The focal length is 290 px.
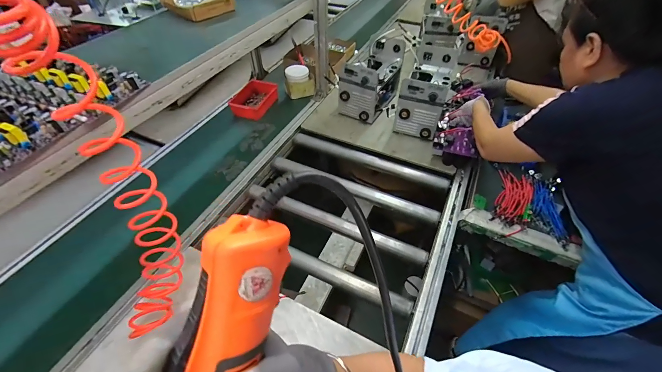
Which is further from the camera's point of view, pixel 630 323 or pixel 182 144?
pixel 182 144

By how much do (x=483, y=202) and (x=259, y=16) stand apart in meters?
0.875

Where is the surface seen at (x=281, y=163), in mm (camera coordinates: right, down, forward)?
(-173, -79, 1011)

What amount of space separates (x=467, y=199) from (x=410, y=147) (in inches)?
11.61

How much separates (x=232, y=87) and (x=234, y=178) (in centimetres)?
50.9

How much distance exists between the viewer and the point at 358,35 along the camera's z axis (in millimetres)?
1749

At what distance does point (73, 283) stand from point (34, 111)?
0.593 metres

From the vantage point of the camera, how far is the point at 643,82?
535 mm

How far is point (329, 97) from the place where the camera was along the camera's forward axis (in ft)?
4.120

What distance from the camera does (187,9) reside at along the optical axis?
2.596 feet

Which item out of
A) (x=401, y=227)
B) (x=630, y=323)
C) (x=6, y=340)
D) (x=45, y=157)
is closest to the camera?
(x=45, y=157)

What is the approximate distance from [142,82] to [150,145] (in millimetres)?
573

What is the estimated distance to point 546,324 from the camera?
0.679 metres

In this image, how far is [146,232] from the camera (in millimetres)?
581

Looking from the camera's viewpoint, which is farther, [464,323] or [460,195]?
[464,323]

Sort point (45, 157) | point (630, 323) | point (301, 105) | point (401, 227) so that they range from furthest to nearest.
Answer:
point (401, 227)
point (301, 105)
point (630, 323)
point (45, 157)

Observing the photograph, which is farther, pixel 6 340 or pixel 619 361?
pixel 6 340

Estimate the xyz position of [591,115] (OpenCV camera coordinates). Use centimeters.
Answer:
(50.6, -13.7, 56.9)

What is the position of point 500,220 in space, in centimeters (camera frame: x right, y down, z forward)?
(46.2, 9.4, 79.7)

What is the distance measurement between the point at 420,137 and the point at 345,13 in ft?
4.411

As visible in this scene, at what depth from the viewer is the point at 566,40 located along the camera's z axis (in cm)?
64.3

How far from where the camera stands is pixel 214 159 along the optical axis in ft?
3.502

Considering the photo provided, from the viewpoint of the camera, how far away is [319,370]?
23.2 cm
